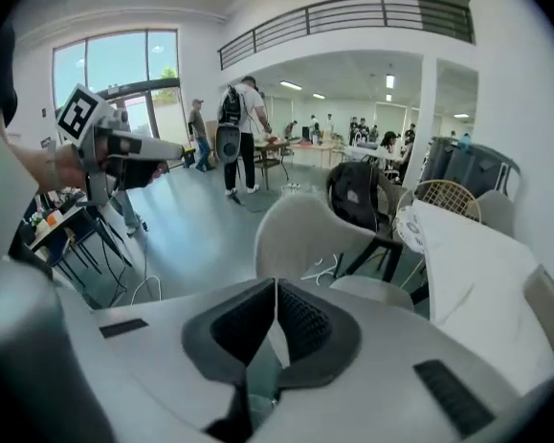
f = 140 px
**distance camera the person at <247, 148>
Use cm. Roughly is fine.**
It's 171 cm away.

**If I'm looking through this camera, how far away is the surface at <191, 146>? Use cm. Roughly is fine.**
Close to 384 cm.

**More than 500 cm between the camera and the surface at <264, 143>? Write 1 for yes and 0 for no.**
0

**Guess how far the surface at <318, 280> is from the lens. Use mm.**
It's roughly 993 mm from the lens.

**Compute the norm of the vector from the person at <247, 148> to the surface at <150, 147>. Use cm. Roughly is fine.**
I get 183 cm.

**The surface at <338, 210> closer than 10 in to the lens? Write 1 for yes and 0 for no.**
0

